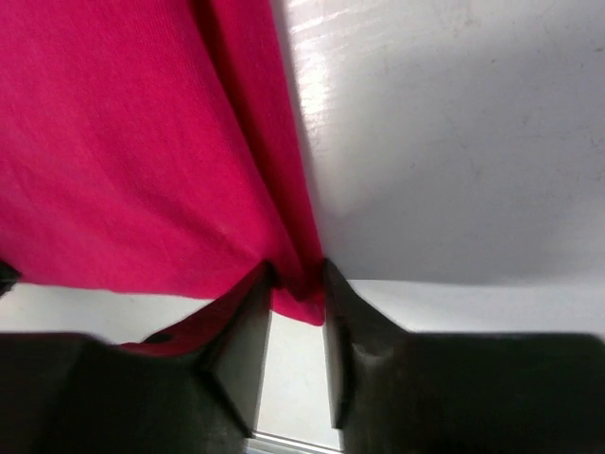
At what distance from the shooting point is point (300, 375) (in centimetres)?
22.4

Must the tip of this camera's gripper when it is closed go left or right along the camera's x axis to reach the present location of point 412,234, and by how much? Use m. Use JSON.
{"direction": "right", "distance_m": 0.039}

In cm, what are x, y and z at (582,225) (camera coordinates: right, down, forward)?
(7.6, 0.0, 10.2)

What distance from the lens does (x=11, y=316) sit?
333mm

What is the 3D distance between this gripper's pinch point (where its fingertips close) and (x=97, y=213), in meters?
0.094

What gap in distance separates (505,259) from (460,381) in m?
0.100

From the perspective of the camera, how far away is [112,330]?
274mm

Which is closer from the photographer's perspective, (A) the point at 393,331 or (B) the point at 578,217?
(A) the point at 393,331

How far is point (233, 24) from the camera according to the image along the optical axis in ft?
0.297

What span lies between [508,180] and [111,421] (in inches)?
4.02

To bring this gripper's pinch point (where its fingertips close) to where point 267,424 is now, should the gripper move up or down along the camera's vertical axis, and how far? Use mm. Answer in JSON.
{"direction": "down", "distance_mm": 146}

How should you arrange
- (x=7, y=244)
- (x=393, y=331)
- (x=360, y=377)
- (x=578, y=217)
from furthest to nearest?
(x=7, y=244)
(x=578, y=217)
(x=393, y=331)
(x=360, y=377)

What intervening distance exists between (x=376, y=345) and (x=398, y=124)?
5.9 centimetres

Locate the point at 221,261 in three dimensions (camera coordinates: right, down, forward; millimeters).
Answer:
(-38, 15, 158)

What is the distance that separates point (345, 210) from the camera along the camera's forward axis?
0.412 ft

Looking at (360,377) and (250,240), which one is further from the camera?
(250,240)

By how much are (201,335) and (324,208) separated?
2.54 inches

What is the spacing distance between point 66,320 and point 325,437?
224 mm

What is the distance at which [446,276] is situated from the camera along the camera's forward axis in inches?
5.18

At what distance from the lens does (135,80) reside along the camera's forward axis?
0.111m

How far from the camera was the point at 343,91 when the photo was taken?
98 millimetres

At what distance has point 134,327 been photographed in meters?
0.257

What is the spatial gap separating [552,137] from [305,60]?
6.4 centimetres

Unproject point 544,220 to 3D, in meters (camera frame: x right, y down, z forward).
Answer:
(0.067, -0.001, 0.105)

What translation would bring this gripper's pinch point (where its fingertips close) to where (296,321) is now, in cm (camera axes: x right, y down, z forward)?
(-0.2, 2.9, 3.4)

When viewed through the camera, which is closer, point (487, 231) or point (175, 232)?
point (487, 231)

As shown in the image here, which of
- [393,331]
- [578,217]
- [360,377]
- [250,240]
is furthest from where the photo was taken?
[250,240]
